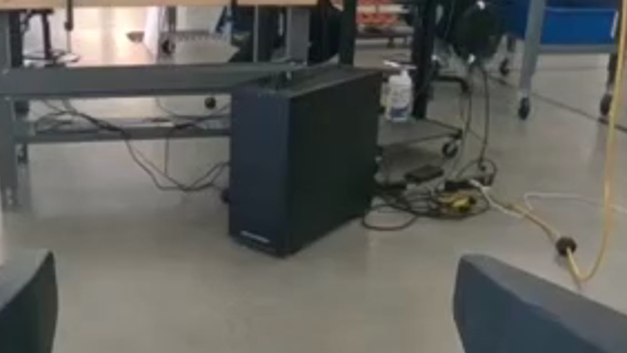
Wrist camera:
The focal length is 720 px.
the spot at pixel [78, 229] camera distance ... 83.6 inches.
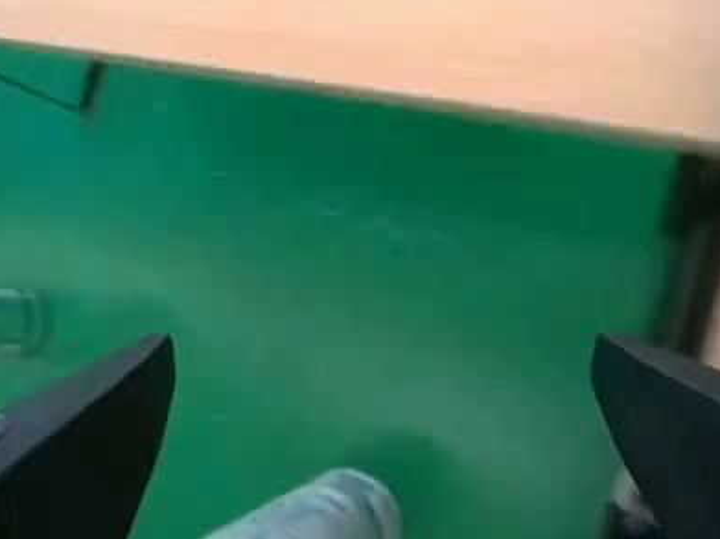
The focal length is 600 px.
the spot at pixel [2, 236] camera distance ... 18.5 inches.
